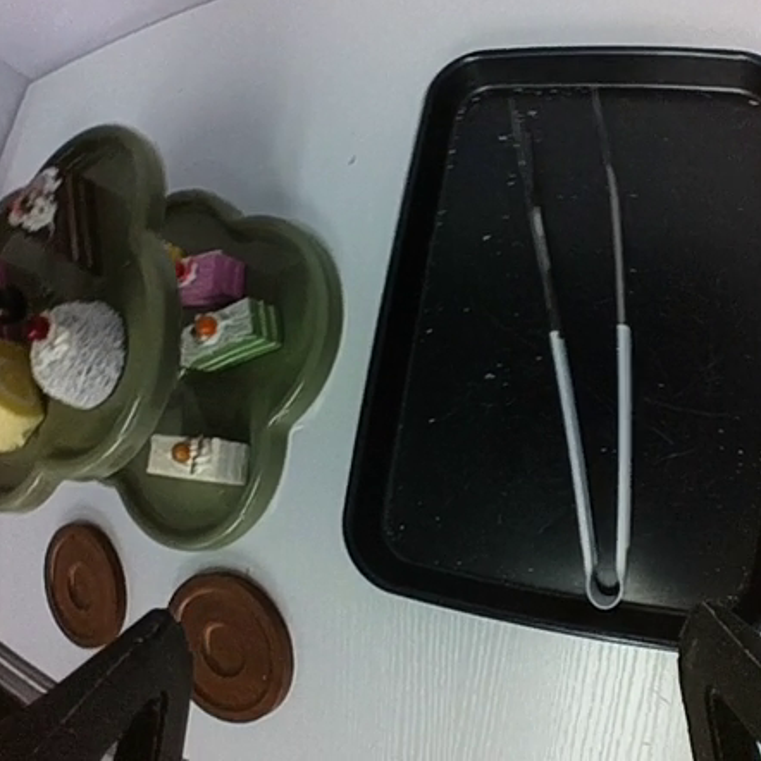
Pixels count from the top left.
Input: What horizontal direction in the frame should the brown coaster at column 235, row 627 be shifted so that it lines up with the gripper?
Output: right
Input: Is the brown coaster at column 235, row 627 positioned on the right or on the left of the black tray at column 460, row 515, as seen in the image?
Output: left
